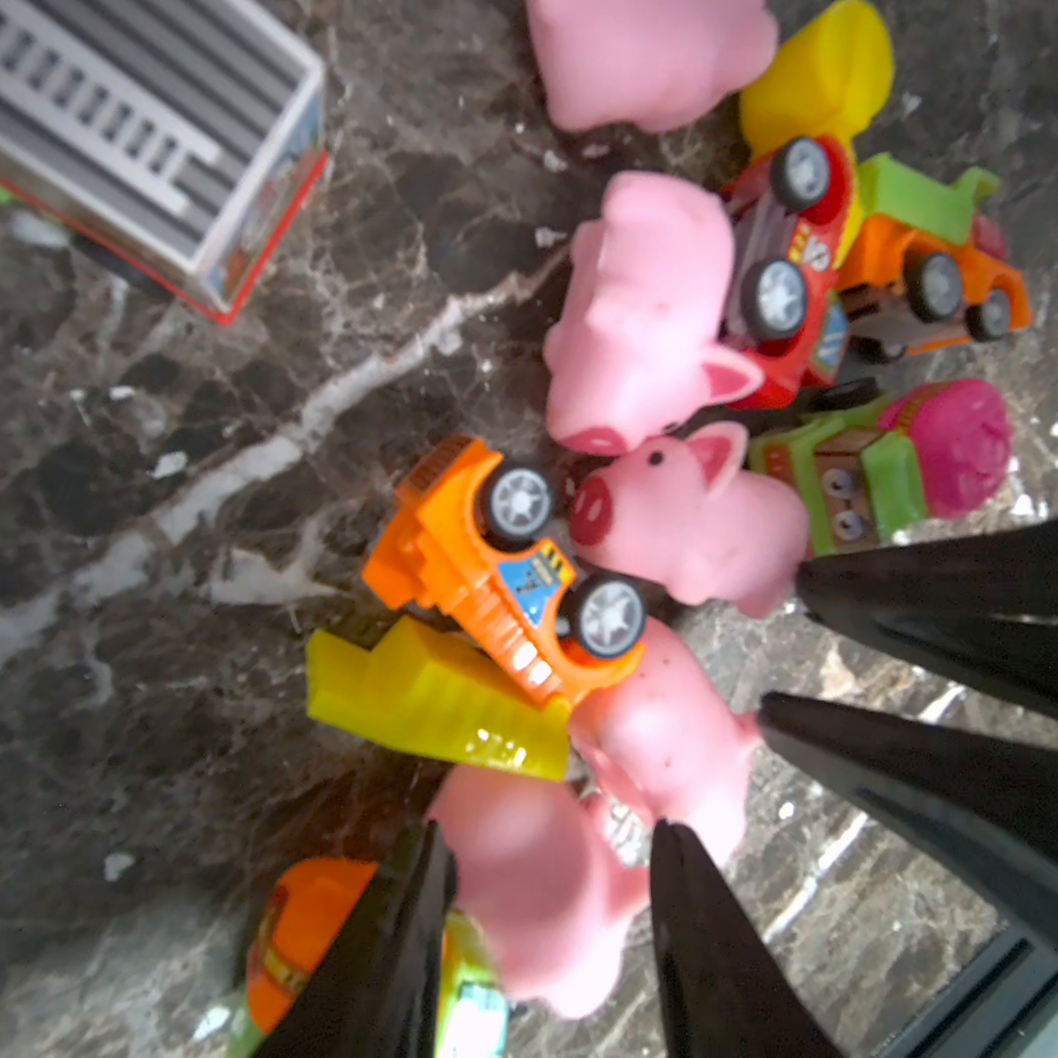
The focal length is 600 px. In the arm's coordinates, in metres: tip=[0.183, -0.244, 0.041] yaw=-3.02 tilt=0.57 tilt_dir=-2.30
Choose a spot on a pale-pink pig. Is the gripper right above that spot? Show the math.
Pale-pink pig: pixel (661, 740)
Going straight down, the gripper lands at: (536, 830)
Error right in the image ≈ 0.024 m
Error up in the image ≈ 0.011 m
Image right, in the arm's axes = (cos(yaw), sin(yaw)) = (cos(-3.02), sin(-3.02)) = (-0.993, -0.121)
Image up, in the arm's axes = (-sin(yaw), cos(yaw)) = (0.121, -0.993)
Move = error right × image right + error up × image up = 0.024 × (-0.993, -0.121) + 0.011 × (0.121, -0.993) = (-0.023, -0.014) m
Goal = tip + move = (0.183, -0.244) + (-0.023, -0.014) = (0.160, -0.258) m
Length of the move = √((-0.023)² + (-0.014)²) = 0.027 m
Lined up (within 0.02 m)? 0.027 ≥ 0.02, so no
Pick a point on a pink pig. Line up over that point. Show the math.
Pink pig: pixel (637, 358)
Going straight down, the gripper lands at: (536, 830)
Error right in the image ≈ 0.016 m
Error up in the image ≈ 0.073 m
Image right, in the arm's axes = (cos(yaw), sin(yaw)) = (cos(-3.02), sin(-3.02)) = (-0.993, -0.121)
Image up, in the arm's axes = (-sin(yaw), cos(yaw)) = (0.121, -0.993)
Move = error right × image right + error up × image up = 0.016 × (-0.993, -0.121) + 0.073 × (0.121, -0.993) = (-0.007, -0.074) m
Goal = tip + move = (0.183, -0.244) + (-0.007, -0.074) = (0.176, -0.318) m
Length of the move = √((-0.007)² + (-0.074)²) = 0.074 m
Lined up already (within 0.02 m)? 0.074 ≥ 0.02, so no
